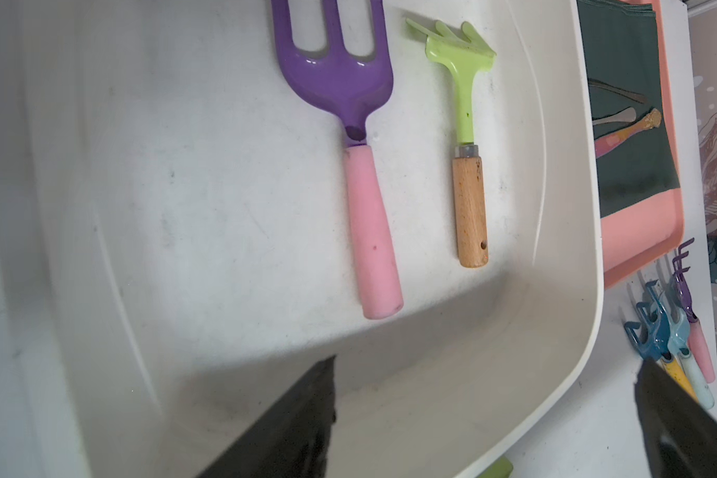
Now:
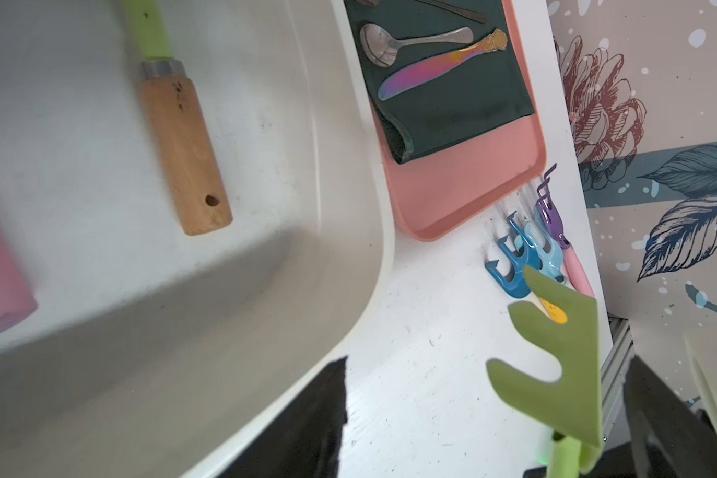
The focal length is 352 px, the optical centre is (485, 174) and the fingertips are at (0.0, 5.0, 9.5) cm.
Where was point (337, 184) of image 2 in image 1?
[557, 244]
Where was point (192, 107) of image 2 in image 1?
[481, 178]
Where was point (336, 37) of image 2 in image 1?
[582, 136]
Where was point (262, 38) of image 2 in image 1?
[513, 124]
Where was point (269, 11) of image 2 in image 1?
[524, 106]
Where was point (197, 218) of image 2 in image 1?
[474, 256]
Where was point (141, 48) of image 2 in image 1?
[460, 136]
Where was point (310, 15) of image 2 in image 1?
[561, 116]
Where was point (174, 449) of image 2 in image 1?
[476, 423]
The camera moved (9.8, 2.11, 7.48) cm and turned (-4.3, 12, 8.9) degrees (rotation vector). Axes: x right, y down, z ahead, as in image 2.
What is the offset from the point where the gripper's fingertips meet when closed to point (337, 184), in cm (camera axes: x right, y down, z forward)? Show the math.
Match in image 1: (557, 244)
Lens distortion: small
Corrected for the turn = (557, 244) rotated by (4.3, -12, -8.9) degrees = (490, 210)
Parallax in x = 490 - 337 = 153 px
Pixels from centre = 490 - 485 = 5 px
Depth = (focal length * move right - pixels from centre * move ahead) / parallax = (352 * 9.8 - 5 * 7.48) / 153 = (3449.6 - 37.4) / 153 = 3412.2 / 153 = 22.3 cm
Right of the camera = (x - centre x) * depth / focal length = (337 - 485) * 22.3 / 352 = -9.4 cm
Down from the camera = (y - centre y) * depth / focal length = (184 - 174) * 22.3 / 352 = 0.6 cm
From the fingertips = (right, down, depth) - fingertips = (-9.4, 0.6, 22.3) - (0.0, 5.0, 9.5) = (-9.4, -4.4, 12.8) cm
Between the fingers? no
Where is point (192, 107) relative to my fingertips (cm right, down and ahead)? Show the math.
Match in image 1: (481, 178)
Lens distortion: small
Corrected for the turn = (481, 178) rotated by (4.3, -12, -8.9) degrees = (405, 158)
Parallax in x = 405 - 192 = 213 px
Pixels from centre = 405 - 485 = -80 px
Depth = (focal length * move right - pixels from centre * move ahead) / parallax = (352 * 9.8 - (-80) * 7.48) / 213 = (3449.6 - (-598.4)) / 213 = 4048 / 213 = 19.0 cm
Right of the camera ~ -15.9 cm
Down from the camera ~ -3.4 cm
From the fingertips = (right, down, depth) - fingertips = (-15.9, -3.4, 19.0) - (0.0, 5.0, 9.5) = (-15.9, -8.4, 9.5) cm
Between the fingers? no
